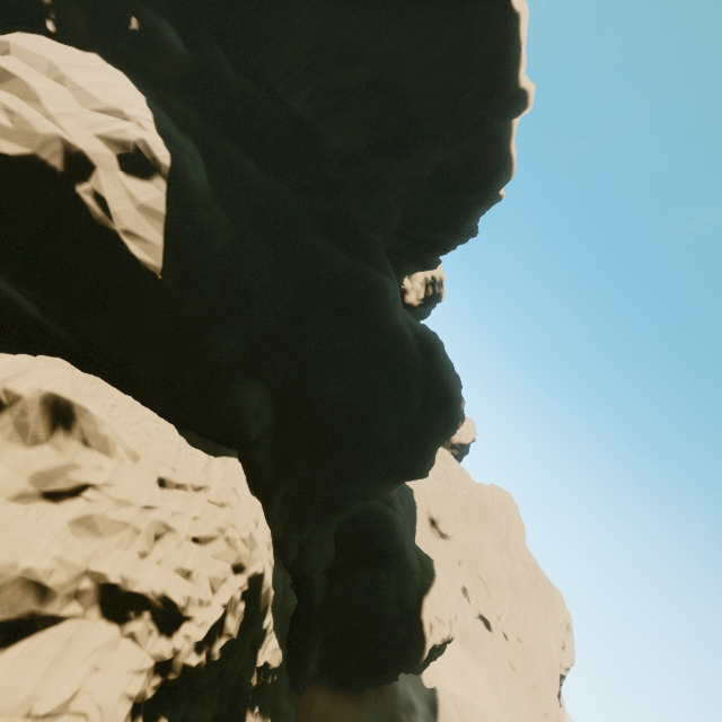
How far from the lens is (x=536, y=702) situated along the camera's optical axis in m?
54.5

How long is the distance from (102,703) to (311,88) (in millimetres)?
31866

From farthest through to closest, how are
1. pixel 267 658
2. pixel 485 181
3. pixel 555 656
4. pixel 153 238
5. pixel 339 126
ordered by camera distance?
pixel 555 656 > pixel 485 181 > pixel 339 126 > pixel 267 658 > pixel 153 238

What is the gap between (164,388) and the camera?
1973 cm

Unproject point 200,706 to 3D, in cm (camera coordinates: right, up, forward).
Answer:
(-576, -1238, 1293)

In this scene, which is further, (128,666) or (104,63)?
(104,63)

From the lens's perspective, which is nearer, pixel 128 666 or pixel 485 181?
pixel 128 666

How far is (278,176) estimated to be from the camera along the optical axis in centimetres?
2595

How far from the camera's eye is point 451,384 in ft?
111

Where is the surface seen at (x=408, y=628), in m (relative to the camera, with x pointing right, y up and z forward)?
(4.14, -23.11, 31.14)

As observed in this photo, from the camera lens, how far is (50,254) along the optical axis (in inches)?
583

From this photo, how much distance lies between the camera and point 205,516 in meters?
13.3

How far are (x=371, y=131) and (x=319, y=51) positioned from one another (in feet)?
18.2

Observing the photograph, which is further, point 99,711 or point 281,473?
point 281,473

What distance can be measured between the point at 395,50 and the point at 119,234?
2055cm

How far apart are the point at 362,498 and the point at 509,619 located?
51194 mm

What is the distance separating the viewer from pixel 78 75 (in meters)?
14.8

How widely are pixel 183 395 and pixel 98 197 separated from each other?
1036 cm

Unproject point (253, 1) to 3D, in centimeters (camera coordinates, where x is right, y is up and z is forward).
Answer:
(-647, 2159, 2169)

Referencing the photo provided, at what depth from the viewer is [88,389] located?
11.7m

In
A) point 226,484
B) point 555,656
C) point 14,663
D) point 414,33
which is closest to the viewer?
point 14,663

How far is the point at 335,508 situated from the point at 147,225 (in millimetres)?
23847

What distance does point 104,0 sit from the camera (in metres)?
16.8
